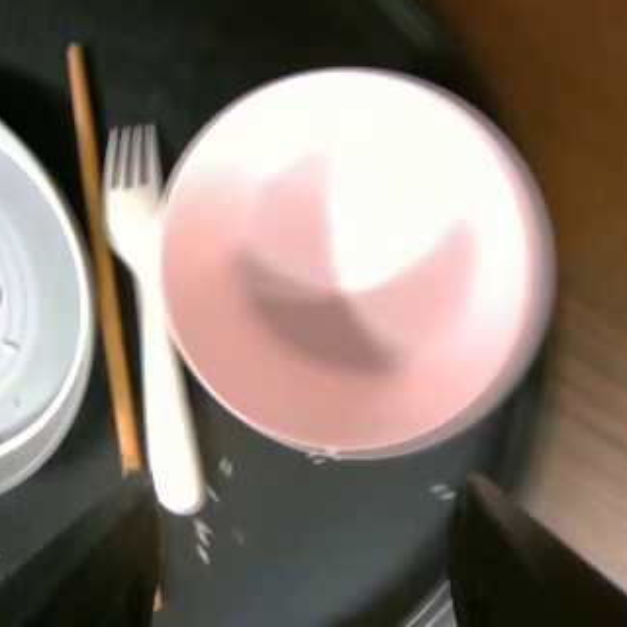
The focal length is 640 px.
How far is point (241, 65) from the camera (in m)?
0.232
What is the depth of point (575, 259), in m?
0.223
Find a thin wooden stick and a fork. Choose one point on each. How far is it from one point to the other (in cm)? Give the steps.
Thin wooden stick: pixel (81, 96), depth ≈ 24.5 cm
Fork: pixel (134, 165), depth ≈ 24.5 cm
Offset in the image plane ≈ 3.4 cm
Depth offset = 24.5 - 24.5 = 0.0 cm
Straight-line distance = sqrt(offset in the image plane^2 + depth offset^2) = sqrt(3.4^2 + 0.0^2) = 3.4 cm
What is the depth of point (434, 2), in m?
0.219
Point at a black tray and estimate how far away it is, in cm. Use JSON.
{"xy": [216, 6], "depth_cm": 23.0}
